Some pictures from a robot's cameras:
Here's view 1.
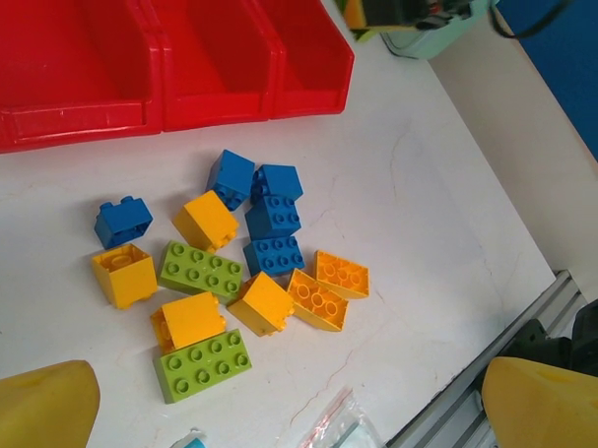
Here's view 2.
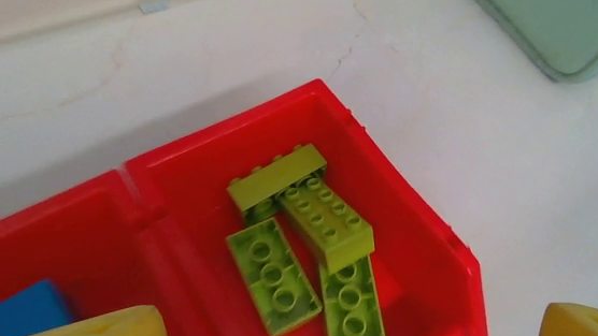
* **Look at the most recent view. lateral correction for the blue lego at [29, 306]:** Left.
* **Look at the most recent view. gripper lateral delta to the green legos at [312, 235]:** 0.021 m to the left.
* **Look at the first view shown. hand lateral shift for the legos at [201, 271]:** 0.066 m to the left.
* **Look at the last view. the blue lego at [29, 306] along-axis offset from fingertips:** 0.066 m.
